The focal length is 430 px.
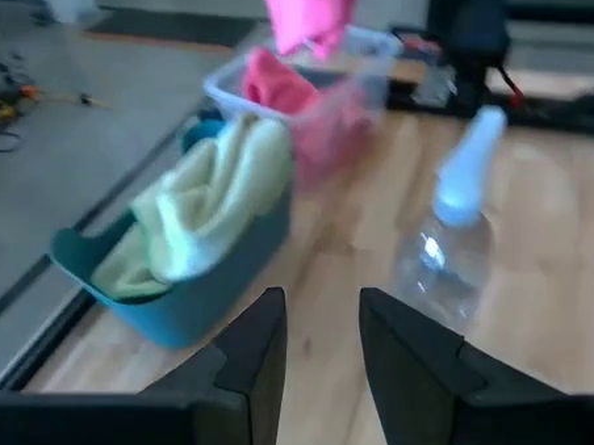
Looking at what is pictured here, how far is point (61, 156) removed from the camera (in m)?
2.262

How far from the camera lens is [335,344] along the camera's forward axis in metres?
0.469

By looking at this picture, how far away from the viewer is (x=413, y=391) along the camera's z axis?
0.237 ft

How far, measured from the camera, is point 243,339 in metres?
0.075

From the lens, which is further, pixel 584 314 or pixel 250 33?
pixel 250 33

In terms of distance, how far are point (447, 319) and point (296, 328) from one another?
0.626ft

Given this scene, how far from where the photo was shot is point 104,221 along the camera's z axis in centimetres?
188.7

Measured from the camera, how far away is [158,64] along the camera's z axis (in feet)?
9.503

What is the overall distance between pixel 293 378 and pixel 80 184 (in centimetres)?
199.3

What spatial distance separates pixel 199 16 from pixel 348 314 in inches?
137.39

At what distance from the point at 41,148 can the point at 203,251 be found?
2420 millimetres

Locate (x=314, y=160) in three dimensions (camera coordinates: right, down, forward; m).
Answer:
(0.024, -0.087, 0.607)

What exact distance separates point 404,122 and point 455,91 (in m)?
0.098

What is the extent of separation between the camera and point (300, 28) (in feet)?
1.516

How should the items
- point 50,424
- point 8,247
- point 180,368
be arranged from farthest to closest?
point 8,247 → point 180,368 → point 50,424

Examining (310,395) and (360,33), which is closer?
(310,395)

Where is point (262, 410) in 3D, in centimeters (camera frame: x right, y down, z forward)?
(-0.6, 3.1, 6.9)

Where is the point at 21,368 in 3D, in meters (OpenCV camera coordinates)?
(-0.312, 0.165, 0.465)

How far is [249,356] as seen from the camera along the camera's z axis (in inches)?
2.69

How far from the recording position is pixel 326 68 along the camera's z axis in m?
0.788

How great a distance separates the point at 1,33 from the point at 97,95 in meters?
1.644

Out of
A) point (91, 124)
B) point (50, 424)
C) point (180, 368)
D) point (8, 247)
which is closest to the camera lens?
point (50, 424)

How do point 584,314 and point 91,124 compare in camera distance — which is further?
point 91,124
